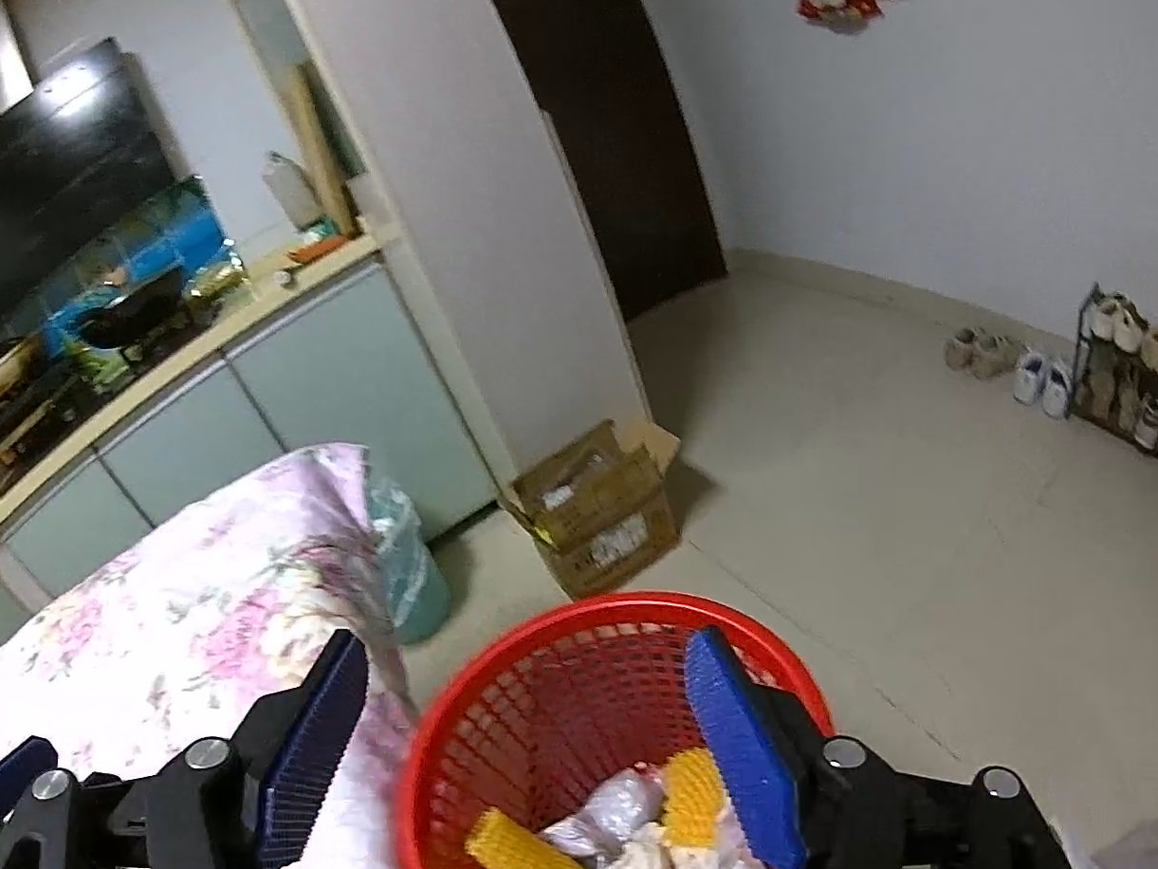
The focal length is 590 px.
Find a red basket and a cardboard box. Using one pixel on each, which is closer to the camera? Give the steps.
Red basket: at (577, 694), depth ≈ 33.7 cm
Cardboard box: at (592, 507), depth ≈ 108.3 cm
Depths: 33.7 < 108.3
Closer to the camera: red basket
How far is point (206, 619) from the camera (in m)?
0.41
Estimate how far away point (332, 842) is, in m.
0.23
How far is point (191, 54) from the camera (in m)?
1.08
